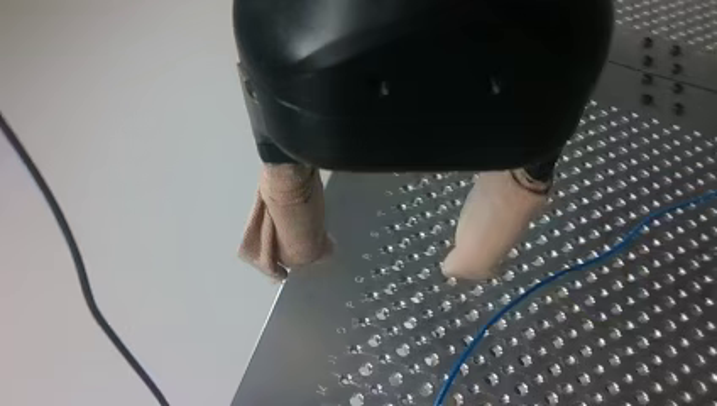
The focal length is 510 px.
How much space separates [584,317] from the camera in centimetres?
37.0

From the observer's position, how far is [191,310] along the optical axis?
0.343 metres

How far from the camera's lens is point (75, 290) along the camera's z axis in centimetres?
34.7

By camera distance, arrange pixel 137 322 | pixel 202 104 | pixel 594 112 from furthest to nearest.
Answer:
1. pixel 594 112
2. pixel 202 104
3. pixel 137 322

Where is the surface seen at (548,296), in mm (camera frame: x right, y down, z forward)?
(134, 57, 376)

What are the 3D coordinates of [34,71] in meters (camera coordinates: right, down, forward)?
(-0.284, -0.127, 0.443)

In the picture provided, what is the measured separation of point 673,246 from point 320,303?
286 millimetres

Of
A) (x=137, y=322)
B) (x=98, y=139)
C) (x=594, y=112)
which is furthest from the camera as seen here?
(x=594, y=112)

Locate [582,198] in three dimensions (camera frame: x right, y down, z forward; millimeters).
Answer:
(182, -17, 431)

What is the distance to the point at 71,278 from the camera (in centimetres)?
35.1

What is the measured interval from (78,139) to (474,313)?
33.4cm

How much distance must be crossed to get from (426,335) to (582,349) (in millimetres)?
111

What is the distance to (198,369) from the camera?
32.4cm

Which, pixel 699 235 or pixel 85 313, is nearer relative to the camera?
pixel 85 313

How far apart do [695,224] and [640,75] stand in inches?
7.00

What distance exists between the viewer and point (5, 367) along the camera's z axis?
314 mm

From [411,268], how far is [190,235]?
16.3cm

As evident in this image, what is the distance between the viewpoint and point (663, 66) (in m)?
0.533

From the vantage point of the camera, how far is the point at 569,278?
0.386 meters

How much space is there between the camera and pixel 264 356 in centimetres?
33.1

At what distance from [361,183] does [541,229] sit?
0.148 metres

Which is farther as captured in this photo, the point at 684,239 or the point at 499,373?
the point at 684,239
